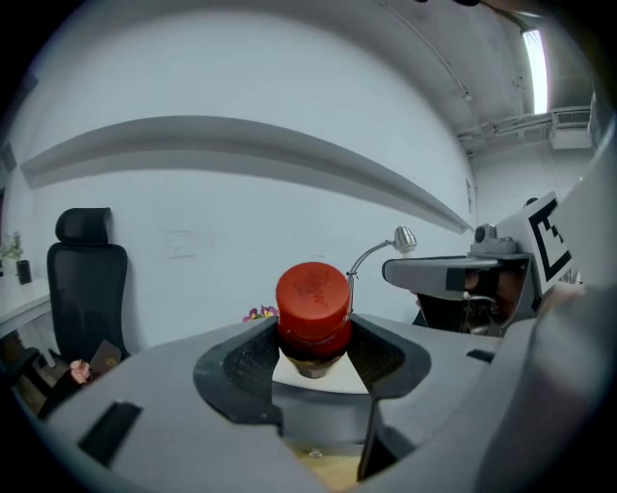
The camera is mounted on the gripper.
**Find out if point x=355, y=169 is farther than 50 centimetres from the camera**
Yes

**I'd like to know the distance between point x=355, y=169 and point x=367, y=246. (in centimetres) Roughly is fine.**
About 48 centimetres

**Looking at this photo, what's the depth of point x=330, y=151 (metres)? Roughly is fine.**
About 0.63 metres

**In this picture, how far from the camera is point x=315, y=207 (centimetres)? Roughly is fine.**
About 73 centimetres

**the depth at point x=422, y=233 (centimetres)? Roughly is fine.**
About 116 centimetres

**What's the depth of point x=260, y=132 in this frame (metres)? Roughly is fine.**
About 0.50 metres

